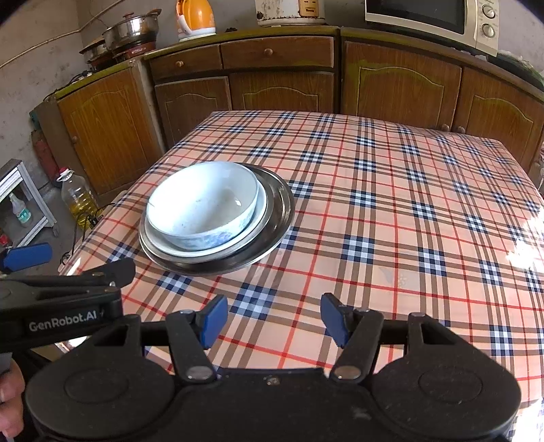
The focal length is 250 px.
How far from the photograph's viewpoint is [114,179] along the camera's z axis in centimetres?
103.7

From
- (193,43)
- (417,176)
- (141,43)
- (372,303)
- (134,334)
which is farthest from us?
(141,43)

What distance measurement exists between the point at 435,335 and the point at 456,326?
21.2 cm

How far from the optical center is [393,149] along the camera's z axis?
0.47 meters

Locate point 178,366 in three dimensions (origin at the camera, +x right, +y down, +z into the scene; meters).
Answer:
(-0.025, 0.034, 0.058)

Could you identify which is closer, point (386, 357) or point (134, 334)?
point (134, 334)

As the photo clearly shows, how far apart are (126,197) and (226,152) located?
0.22 meters

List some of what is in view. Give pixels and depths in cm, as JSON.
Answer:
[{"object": "plaid tablecloth", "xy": [390, 203], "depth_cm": 35.3}]

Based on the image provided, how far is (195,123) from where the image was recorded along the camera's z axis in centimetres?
93.4

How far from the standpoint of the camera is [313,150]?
46.9cm

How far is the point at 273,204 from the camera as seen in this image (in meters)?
0.33

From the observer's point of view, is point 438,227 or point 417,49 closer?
point 438,227

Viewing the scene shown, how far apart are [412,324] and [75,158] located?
4.331 ft

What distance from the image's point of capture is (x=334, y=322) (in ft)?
0.35

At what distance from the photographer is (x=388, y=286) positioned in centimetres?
26.0

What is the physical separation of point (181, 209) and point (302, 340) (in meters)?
0.21

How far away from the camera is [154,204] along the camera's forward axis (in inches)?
10.80

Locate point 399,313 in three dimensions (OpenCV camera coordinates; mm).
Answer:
(133, 79, 236)
